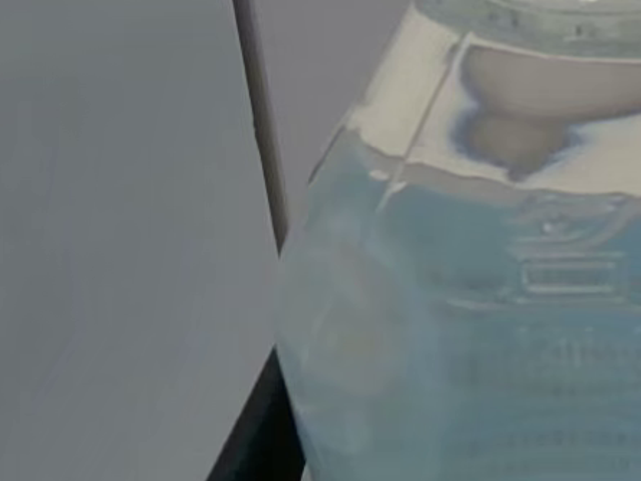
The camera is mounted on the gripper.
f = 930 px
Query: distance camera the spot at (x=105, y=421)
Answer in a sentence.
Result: The spot at (x=105, y=421) is at a depth of 21.4 cm.
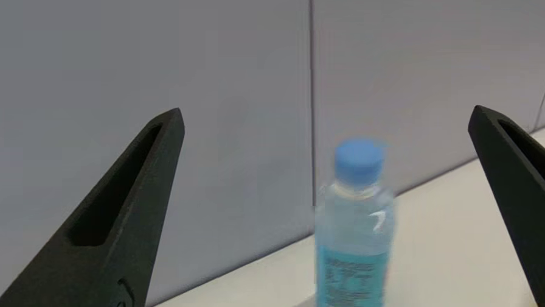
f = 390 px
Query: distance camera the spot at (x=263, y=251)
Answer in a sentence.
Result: The spot at (x=263, y=251) is at a depth of 42.4 cm.
